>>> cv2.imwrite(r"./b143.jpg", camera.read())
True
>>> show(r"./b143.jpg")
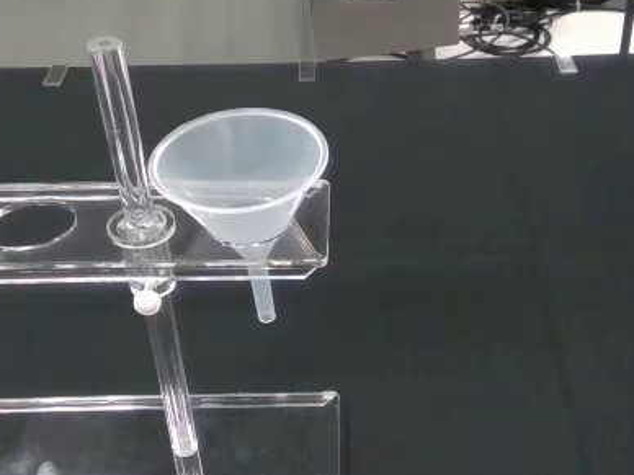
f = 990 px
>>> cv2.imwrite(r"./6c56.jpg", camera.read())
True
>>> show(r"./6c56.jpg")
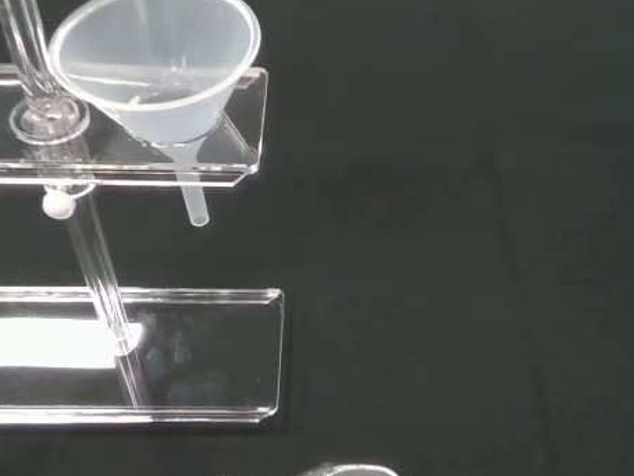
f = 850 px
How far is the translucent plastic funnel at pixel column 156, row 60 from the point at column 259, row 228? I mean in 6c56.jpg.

~23.1 cm

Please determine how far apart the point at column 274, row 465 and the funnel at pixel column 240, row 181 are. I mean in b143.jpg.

~20.4 cm

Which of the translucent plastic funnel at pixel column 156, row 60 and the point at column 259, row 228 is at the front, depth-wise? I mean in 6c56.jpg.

The translucent plastic funnel at pixel column 156, row 60

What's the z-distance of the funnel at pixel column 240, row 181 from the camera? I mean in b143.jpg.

~52.6 cm

